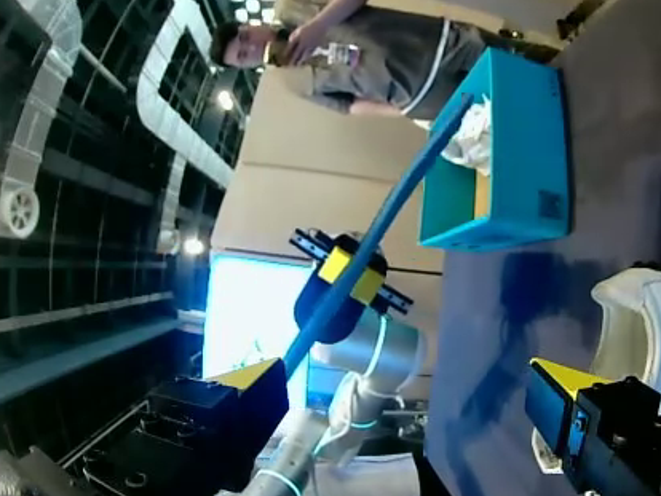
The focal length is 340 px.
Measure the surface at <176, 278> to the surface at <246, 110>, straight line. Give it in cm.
354.5 centimetres
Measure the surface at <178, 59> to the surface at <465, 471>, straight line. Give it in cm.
606.9 centimetres
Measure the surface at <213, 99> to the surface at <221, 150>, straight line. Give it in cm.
104.8 centimetres
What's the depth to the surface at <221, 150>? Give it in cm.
637.9 centimetres
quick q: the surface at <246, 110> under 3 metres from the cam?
Nope
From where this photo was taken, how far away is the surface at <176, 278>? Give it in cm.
624.1 centimetres
